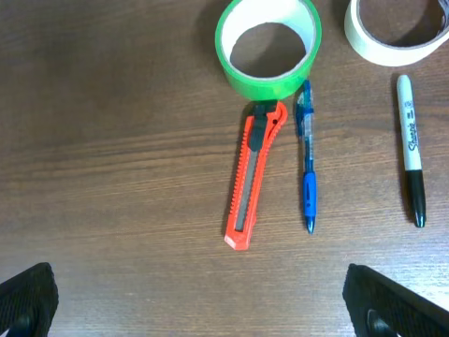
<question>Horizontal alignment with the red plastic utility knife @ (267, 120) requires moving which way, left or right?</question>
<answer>From what I can see, right.</answer>
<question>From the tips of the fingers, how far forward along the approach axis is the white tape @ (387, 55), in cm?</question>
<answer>21.4 centimetres ahead.</answer>
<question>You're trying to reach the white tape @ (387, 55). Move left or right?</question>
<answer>Hmm, right.</answer>
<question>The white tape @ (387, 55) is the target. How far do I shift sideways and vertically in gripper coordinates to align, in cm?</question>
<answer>Go 16.2 centimetres right and 5.1 centimetres up.</answer>
